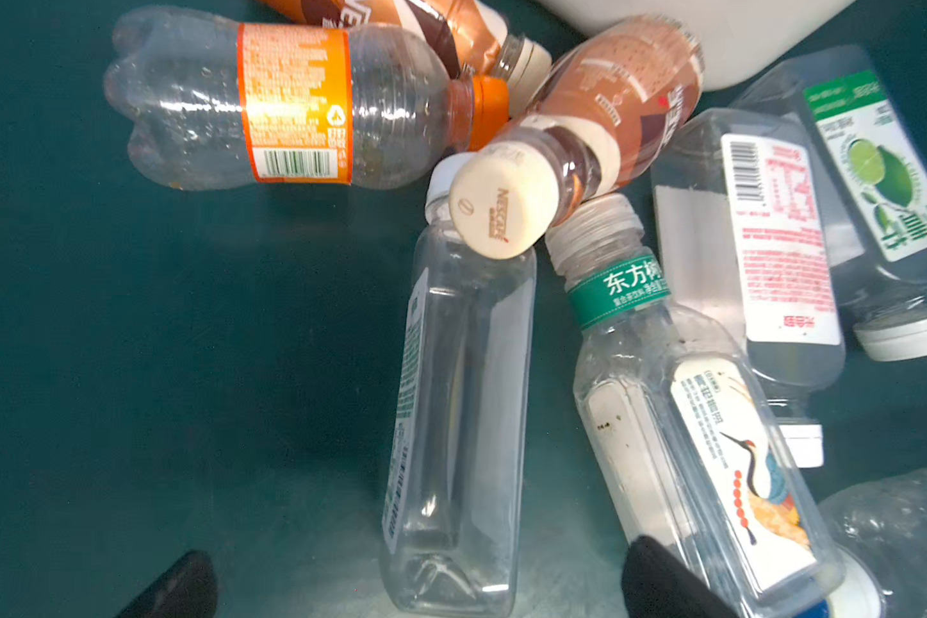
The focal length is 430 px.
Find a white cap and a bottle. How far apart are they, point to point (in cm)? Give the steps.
White cap: at (506, 187), depth ≈ 13.3 cm
Bottle: at (246, 101), depth ≈ 15.5 cm
Offset across the image ≈ 9.6 cm
Depth offset = 15.5 − 13.3 = 2.2 cm
Distance = √(offset across the image² + depth offset²) = √(9.6² + 2.2²) = 9.8 cm
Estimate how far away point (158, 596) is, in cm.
7.7
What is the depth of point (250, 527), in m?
0.181
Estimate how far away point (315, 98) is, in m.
0.160
